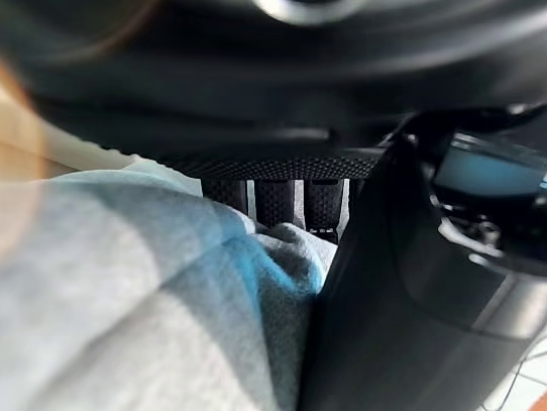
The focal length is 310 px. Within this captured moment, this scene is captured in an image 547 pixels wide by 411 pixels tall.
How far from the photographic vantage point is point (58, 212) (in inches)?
2.73

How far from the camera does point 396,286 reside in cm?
5.8

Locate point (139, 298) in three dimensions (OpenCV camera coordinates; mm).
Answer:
(-28, 20, 66)

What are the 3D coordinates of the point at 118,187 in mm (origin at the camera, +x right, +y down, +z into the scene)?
(-36, -4, 75)

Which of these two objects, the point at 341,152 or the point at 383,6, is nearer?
the point at 383,6

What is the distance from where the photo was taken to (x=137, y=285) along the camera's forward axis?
6.7 centimetres

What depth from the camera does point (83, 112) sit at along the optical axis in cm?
6.3

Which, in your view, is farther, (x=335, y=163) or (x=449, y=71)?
(x=335, y=163)

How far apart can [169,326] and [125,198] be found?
0.101 ft

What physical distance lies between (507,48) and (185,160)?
0.068m

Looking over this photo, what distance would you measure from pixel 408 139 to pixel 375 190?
0.042 feet

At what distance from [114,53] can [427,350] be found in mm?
78

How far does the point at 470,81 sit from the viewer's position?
0.048 m

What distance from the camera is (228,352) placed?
0.069 metres

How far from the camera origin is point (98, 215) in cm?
7.1

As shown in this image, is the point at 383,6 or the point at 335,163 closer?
the point at 383,6

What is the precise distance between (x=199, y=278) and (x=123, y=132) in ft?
0.117

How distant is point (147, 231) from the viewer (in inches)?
2.85

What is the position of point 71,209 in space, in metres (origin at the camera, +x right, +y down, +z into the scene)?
(-0.043, 0.001, 0.070)

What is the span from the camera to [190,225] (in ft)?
0.260

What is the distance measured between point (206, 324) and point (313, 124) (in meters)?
0.049
